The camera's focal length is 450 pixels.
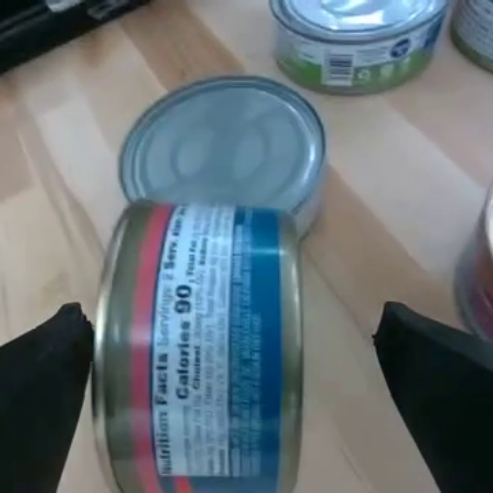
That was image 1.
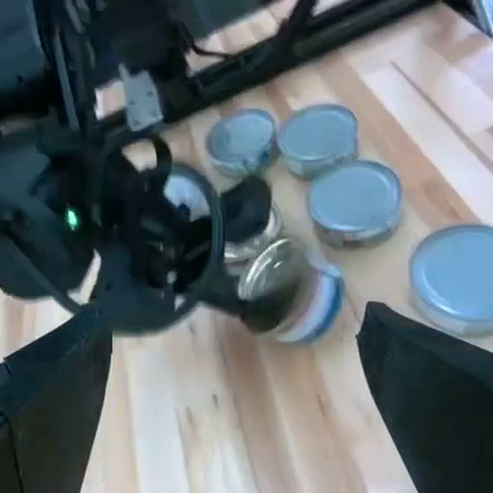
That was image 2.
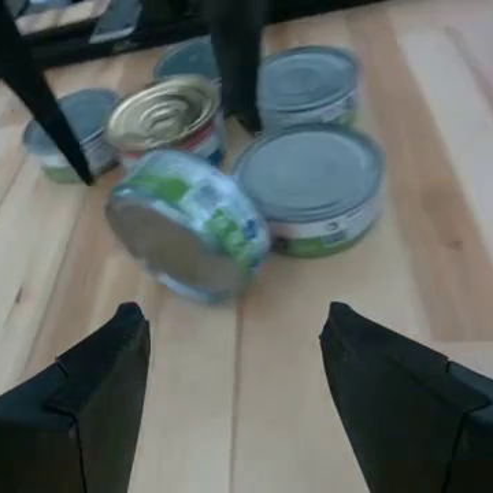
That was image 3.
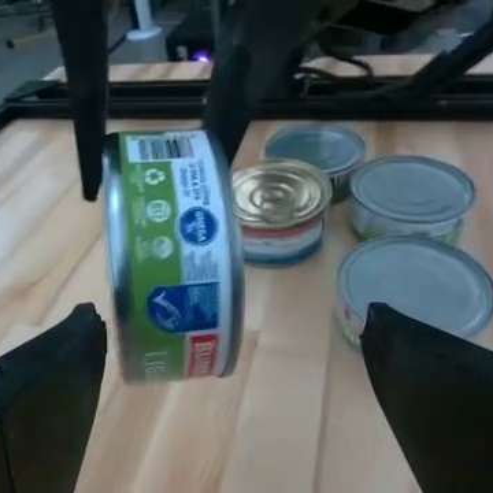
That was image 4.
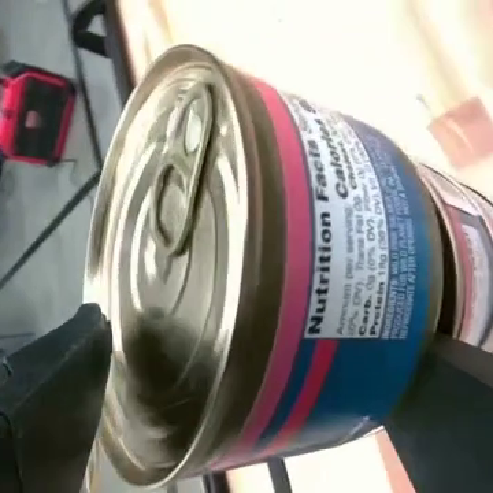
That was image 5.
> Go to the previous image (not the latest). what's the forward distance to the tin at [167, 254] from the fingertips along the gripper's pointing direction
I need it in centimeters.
Roughly 1.0 cm
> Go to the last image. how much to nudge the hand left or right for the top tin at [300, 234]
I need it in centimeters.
0.7 cm right
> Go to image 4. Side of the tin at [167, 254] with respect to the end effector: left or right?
Left
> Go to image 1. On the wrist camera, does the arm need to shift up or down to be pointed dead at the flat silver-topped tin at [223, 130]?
Up
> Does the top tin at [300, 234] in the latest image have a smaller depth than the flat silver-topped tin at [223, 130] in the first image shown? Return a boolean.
True
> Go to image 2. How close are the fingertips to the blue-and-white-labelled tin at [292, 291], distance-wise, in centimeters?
Roughly 24.1 cm
